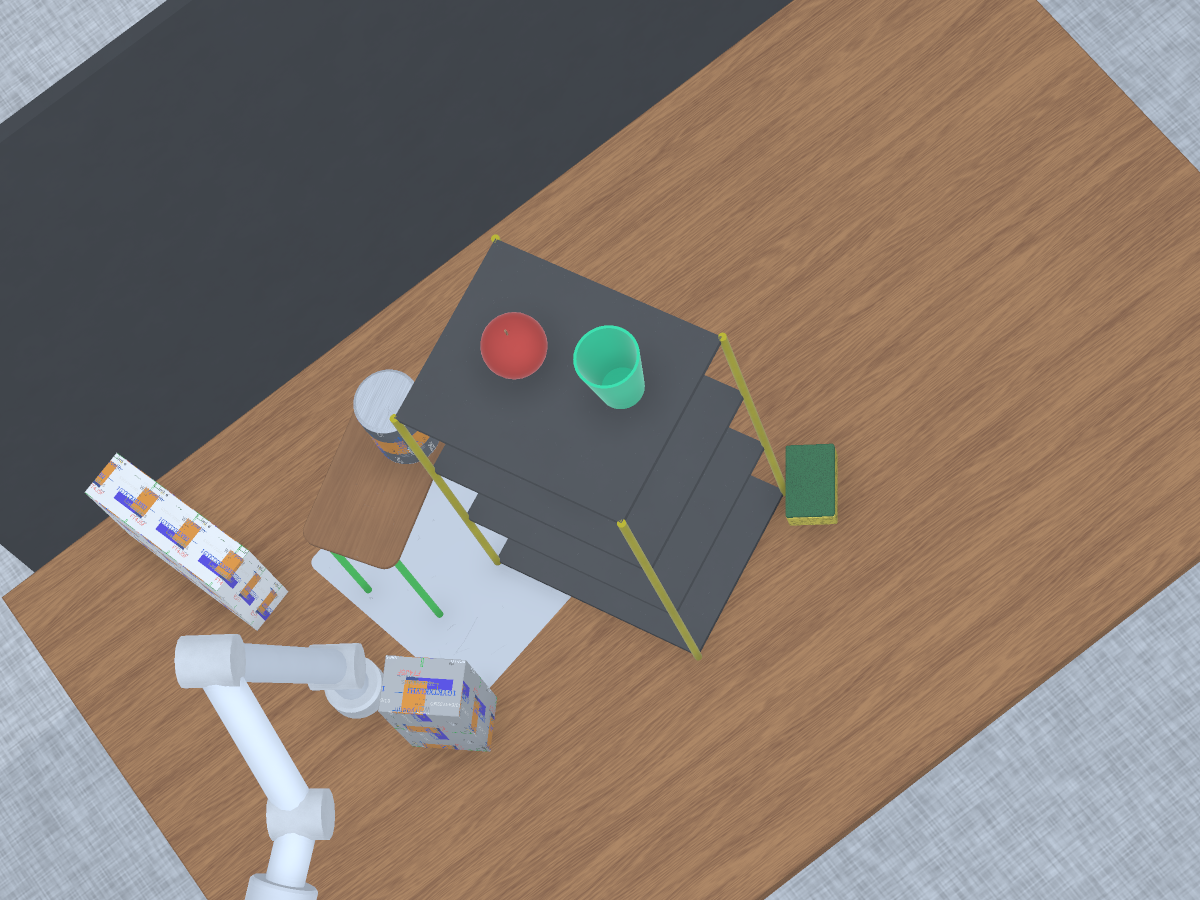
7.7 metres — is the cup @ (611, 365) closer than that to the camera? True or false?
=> true
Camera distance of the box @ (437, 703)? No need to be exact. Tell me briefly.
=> 3.4 metres from the camera.
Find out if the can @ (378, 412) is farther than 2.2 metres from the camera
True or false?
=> true
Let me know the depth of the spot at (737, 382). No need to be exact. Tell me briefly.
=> Depth: 3.2 metres.
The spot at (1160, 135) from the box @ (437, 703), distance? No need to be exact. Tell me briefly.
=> ~1.1 metres
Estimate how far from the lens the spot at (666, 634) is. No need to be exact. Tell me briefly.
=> The spot at (666, 634) sits about 3.5 metres away.
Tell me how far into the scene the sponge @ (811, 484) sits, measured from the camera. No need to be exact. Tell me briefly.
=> Roughly 3.5 metres.
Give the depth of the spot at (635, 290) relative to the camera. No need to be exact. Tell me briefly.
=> 3.7 metres, roughly.
